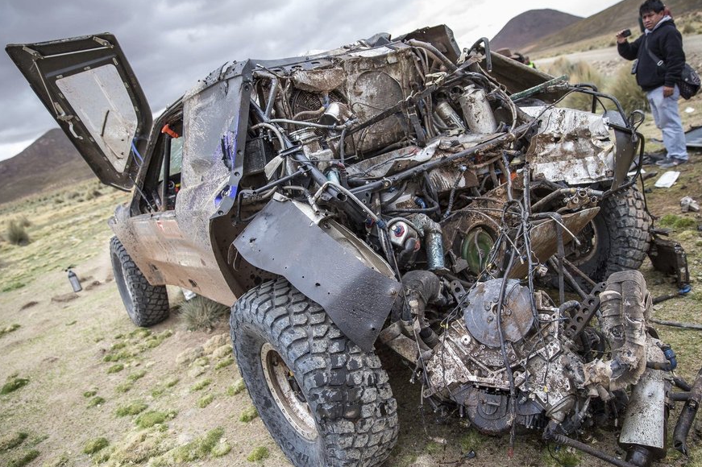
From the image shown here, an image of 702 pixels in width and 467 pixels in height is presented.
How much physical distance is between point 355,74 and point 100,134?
2.90 m

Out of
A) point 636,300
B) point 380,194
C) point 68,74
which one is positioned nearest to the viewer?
point 636,300

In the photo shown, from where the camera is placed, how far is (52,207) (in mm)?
30077

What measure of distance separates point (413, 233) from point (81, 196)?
1308 inches

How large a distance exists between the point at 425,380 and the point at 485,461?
1.66 ft

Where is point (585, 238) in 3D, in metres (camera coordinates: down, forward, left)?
(0.04, 3.94, -1.92)

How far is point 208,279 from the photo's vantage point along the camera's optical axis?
3.57 meters

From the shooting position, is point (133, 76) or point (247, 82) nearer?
point (247, 82)

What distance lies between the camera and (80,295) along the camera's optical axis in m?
8.51

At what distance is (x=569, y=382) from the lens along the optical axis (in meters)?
2.09

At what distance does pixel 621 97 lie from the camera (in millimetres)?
10002

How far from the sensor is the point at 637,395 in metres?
2.15

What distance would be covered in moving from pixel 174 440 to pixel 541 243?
2.79 meters

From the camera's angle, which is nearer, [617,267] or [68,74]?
[617,267]

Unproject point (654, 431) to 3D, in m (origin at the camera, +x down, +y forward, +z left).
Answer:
(0.83, 2.01, -1.26)

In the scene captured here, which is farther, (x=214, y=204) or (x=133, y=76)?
(x=133, y=76)

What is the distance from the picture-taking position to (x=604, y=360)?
2143mm

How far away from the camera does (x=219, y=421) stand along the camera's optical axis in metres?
3.43

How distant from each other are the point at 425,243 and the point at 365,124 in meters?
1.10

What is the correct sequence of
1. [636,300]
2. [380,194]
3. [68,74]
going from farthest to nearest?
[68,74]
[380,194]
[636,300]

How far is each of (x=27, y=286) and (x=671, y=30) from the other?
12.5 meters

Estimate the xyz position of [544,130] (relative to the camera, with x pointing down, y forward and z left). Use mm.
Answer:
(-744, 3489, -1401)

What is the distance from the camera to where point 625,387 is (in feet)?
7.06
